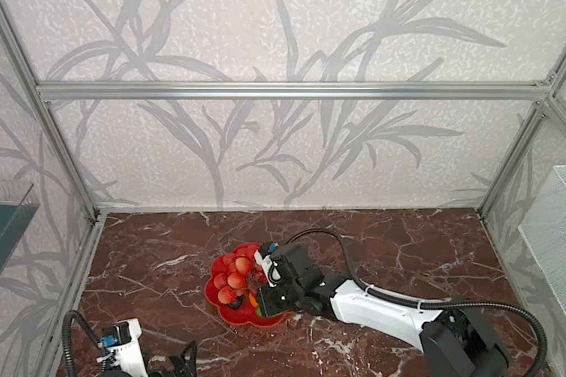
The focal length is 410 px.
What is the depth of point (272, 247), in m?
0.849
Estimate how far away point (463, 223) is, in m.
1.217
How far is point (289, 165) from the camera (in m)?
1.162
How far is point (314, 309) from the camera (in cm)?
69.9
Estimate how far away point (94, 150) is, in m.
1.108
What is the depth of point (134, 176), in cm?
117.9
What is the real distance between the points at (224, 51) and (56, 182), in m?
0.565
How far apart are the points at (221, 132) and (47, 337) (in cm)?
67.7
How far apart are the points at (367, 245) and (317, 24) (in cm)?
57.3
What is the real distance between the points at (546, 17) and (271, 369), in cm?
95.2
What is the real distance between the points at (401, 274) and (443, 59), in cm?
52.4
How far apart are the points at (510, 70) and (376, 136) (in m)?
0.329
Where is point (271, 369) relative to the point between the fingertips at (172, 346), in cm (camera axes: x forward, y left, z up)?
20.7, -17.2, -10.1
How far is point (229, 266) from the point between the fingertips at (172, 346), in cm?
29.9
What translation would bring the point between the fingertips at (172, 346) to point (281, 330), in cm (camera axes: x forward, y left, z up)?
27.1, -19.6, -2.6
